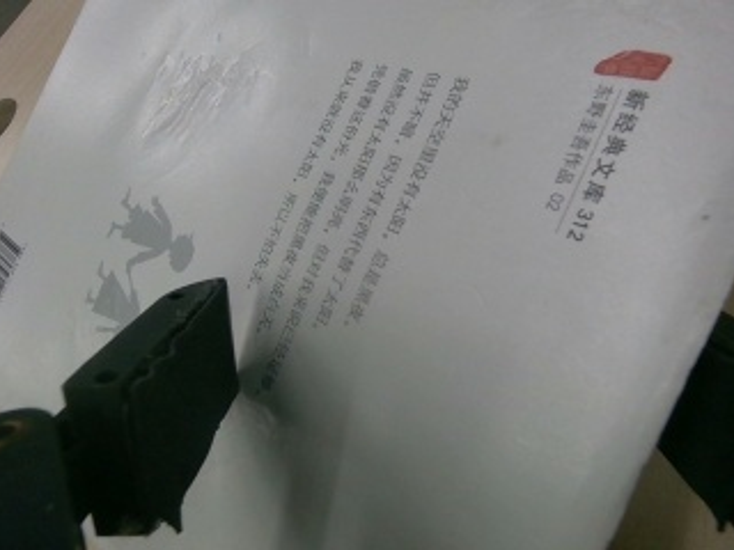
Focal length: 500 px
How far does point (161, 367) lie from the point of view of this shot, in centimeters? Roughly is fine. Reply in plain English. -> Judging by eye, point (161, 367) is 7 cm from the camera.
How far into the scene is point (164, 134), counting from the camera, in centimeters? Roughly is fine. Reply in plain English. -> From the viewpoint of this photo, point (164, 134) is 12 cm away.
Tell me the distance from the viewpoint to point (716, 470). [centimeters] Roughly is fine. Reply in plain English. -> The distance from the camera to point (716, 470) is 6 cm.
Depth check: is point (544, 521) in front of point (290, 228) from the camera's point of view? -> yes
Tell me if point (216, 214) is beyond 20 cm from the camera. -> no
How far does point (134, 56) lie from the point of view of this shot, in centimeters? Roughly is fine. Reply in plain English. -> The camera is separated from point (134, 56) by 15 cm.
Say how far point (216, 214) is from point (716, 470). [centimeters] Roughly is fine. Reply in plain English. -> Straight-line distance, point (216, 214) to point (716, 470): 9 cm.
